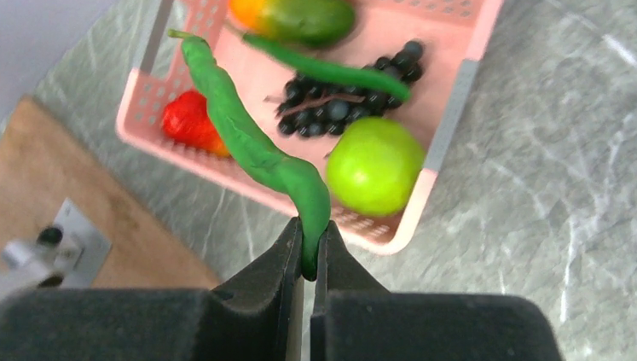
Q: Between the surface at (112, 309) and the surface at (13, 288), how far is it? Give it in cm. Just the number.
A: 45.5
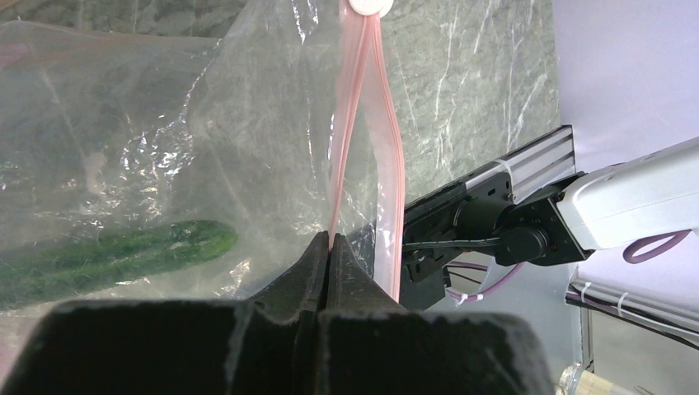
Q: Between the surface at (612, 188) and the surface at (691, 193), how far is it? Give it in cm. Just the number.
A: 4.3
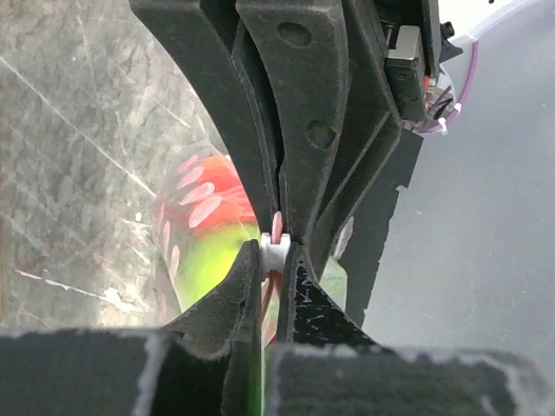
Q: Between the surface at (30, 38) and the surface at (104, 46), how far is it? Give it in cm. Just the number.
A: 7.0
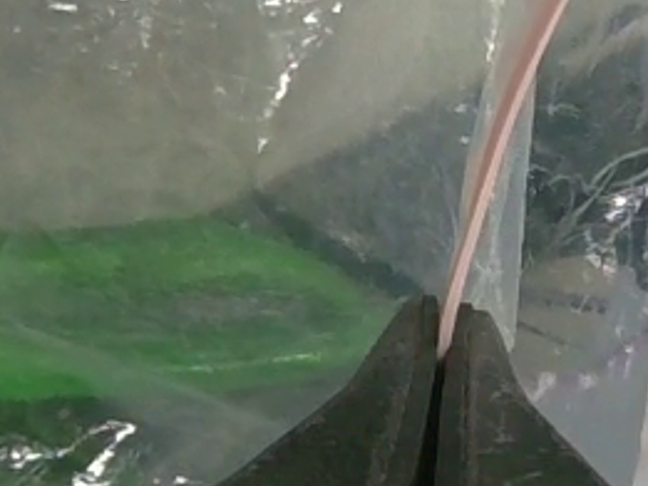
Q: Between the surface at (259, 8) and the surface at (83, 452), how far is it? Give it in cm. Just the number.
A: 14.7
